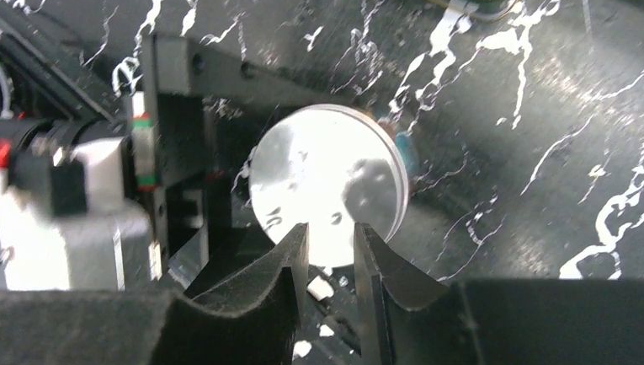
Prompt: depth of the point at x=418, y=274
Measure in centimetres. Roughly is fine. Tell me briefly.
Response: Looks like 9 centimetres.

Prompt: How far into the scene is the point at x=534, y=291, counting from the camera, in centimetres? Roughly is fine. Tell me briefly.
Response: It's 3 centimetres away.

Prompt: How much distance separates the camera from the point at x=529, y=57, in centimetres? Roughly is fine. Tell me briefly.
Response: It's roughly 19 centimetres from the lens.

